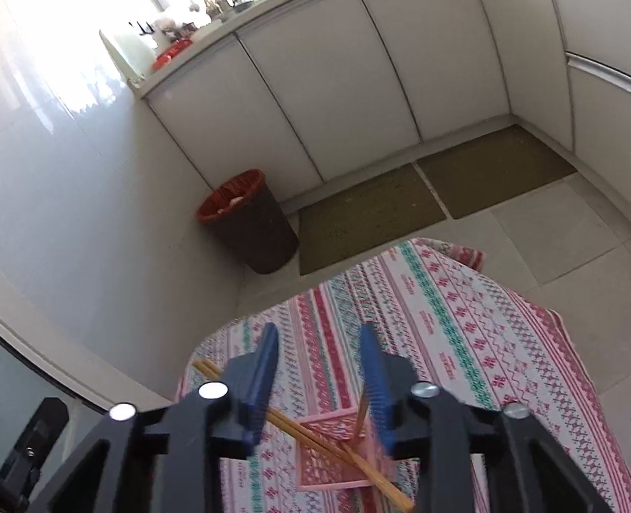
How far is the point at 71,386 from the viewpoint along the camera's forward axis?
32.0cm

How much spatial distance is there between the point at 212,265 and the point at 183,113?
0.542 m

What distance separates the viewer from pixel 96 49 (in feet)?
2.119

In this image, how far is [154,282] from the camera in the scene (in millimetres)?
714

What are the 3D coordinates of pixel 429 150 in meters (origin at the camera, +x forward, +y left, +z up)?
(1.060, -0.429, 0.402)

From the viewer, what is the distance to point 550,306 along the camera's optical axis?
522 millimetres

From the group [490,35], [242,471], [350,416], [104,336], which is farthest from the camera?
[490,35]

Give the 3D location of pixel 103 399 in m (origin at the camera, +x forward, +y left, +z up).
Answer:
(0.364, 0.337, -0.226)

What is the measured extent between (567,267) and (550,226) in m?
0.143

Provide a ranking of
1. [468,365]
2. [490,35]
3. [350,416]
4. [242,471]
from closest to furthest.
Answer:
[350,416]
[468,365]
[242,471]
[490,35]

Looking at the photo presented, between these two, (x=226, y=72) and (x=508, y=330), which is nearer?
(x=508, y=330)

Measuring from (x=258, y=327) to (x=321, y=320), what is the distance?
0.408ft

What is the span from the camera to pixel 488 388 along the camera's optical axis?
287 millimetres

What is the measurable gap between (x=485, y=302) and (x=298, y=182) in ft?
2.954

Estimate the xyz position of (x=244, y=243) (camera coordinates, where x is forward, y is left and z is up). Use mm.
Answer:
(973, 230, 41)

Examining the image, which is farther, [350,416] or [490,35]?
[490,35]

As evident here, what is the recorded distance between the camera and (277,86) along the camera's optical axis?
884mm

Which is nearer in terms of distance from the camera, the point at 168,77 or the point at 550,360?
the point at 550,360

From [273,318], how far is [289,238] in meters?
0.566

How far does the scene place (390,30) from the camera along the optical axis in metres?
0.752

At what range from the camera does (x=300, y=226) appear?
46.35 inches

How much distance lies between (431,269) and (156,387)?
2.039 feet

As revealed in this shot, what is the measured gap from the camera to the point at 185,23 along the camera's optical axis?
1.092m
